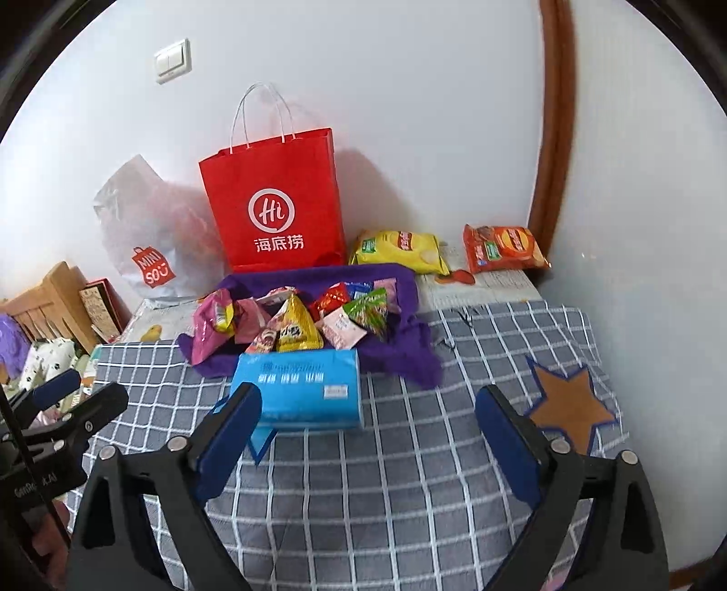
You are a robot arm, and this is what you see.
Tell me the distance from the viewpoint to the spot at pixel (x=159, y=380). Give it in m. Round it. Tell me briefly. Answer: The spot at pixel (x=159, y=380) has a depth from the camera of 0.36 metres.
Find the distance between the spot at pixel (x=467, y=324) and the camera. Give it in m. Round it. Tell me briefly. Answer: Measured from the camera, the spot at pixel (x=467, y=324) is 0.43 metres away.
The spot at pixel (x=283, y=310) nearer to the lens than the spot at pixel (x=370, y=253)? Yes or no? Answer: yes
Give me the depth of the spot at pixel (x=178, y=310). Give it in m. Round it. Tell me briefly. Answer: The spot at pixel (x=178, y=310) has a depth from the camera of 0.49 metres.
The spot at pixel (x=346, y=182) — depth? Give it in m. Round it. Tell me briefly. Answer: The depth of the spot at pixel (x=346, y=182) is 0.53 metres.
